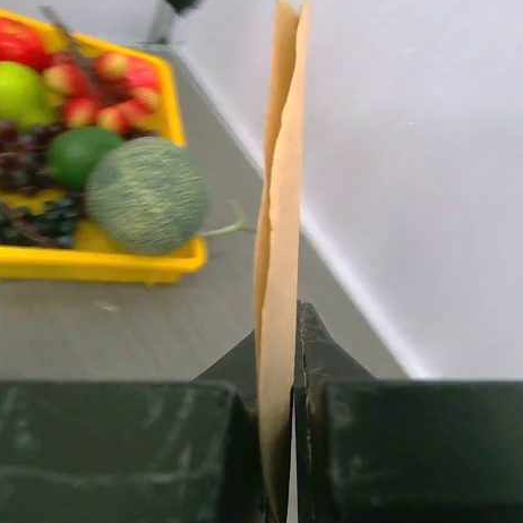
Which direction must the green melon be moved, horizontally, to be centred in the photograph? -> right
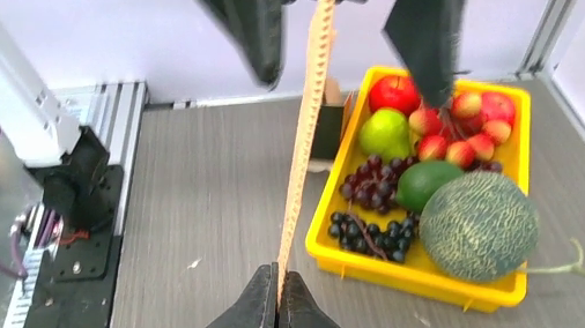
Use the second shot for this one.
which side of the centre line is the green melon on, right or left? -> right
